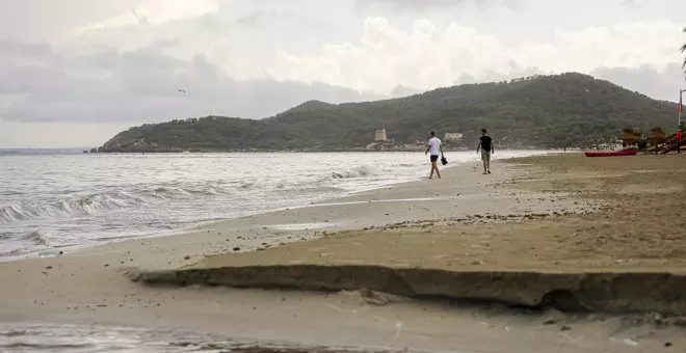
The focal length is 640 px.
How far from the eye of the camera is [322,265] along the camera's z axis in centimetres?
562

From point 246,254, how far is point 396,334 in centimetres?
250

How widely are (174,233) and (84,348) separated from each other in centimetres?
639

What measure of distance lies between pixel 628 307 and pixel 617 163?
84.9ft

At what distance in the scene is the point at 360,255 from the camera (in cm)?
601

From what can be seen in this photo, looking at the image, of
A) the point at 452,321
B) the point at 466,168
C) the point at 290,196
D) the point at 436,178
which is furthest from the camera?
the point at 466,168

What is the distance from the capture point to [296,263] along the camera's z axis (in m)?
5.79

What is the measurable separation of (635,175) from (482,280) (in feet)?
50.1

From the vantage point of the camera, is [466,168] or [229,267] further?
[466,168]

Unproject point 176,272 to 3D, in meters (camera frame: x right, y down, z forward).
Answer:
(-1.59, 0.91, 6.04)

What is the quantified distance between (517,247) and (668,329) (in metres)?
1.98

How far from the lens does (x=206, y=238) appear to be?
9.39 m

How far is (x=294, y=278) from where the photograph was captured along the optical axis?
566 centimetres

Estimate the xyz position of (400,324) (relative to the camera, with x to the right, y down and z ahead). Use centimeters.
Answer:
(43, 110, 470)

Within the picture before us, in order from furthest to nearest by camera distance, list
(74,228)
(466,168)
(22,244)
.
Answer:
(466,168), (74,228), (22,244)

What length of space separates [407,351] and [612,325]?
4.73 feet

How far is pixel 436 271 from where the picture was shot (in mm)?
5160

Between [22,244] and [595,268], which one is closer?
[595,268]

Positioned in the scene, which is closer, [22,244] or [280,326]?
[280,326]

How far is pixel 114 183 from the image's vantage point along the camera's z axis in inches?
1177

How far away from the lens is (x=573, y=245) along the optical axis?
19.8ft

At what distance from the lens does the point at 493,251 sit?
19.4ft

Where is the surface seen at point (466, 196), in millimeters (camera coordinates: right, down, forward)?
(2806, 462, 14477)
